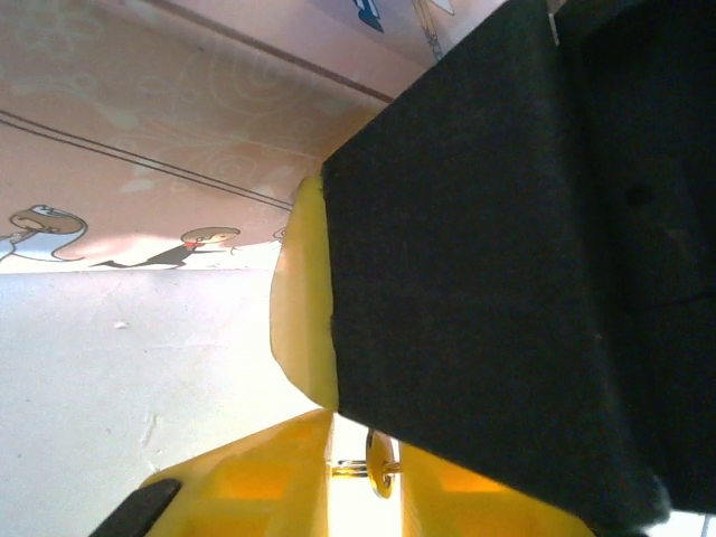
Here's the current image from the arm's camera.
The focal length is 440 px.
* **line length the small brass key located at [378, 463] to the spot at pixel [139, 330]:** 7 cm.
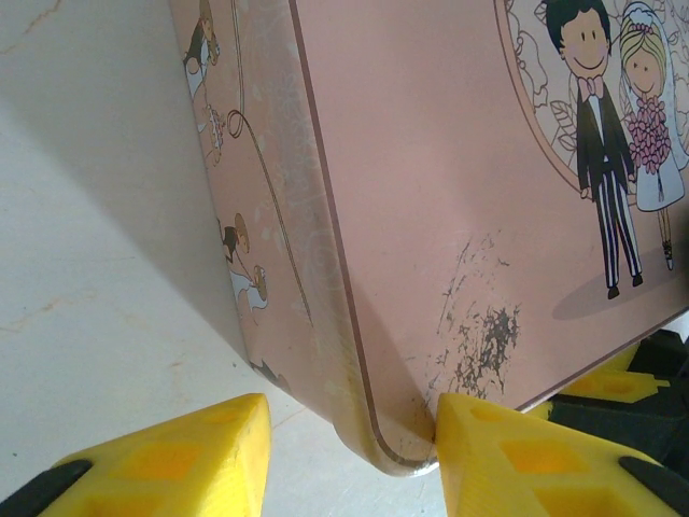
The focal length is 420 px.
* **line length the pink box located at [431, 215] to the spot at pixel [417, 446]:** 5 cm.
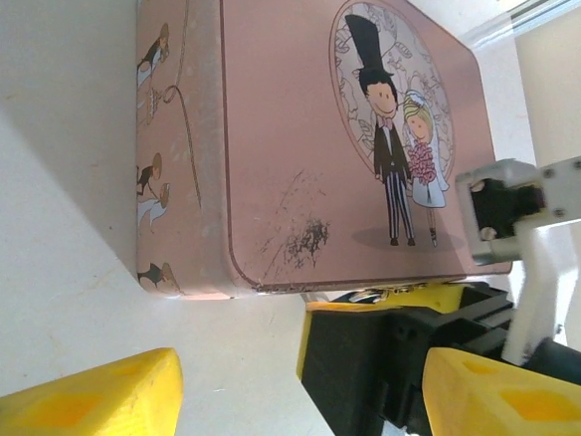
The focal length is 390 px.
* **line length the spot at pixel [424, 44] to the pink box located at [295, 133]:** 15 cm.
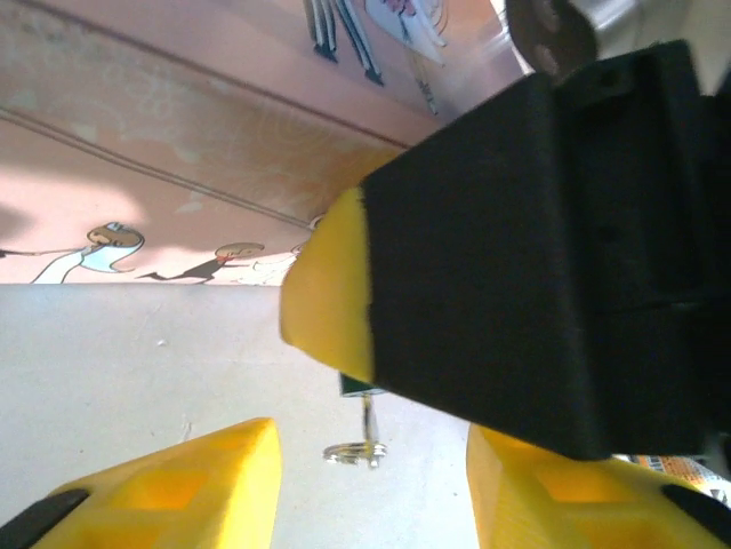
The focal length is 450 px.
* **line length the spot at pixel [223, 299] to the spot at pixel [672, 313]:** 13 cm.
